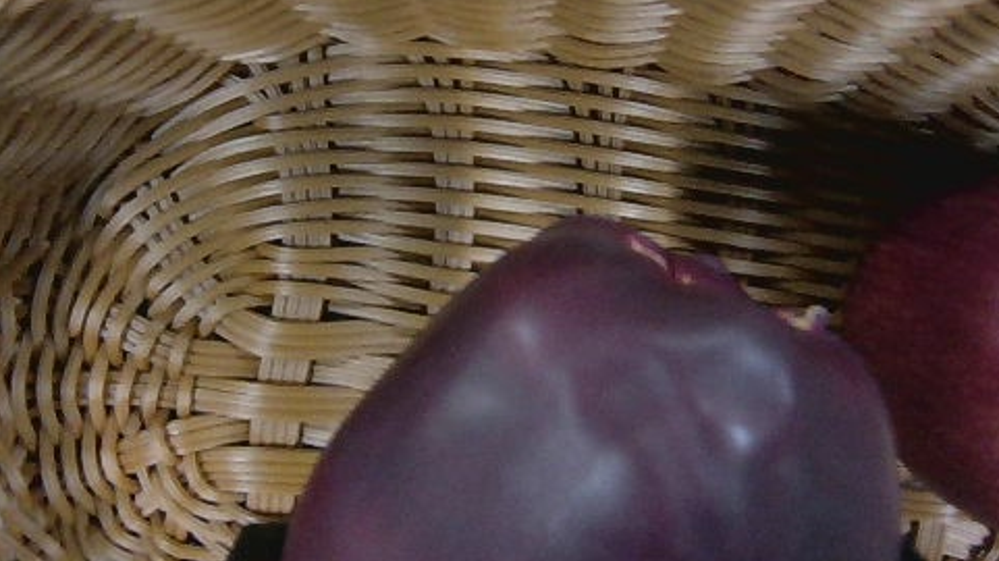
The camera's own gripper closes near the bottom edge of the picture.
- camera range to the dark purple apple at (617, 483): 11.5 cm
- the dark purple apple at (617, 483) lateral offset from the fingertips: Right 0.4 cm
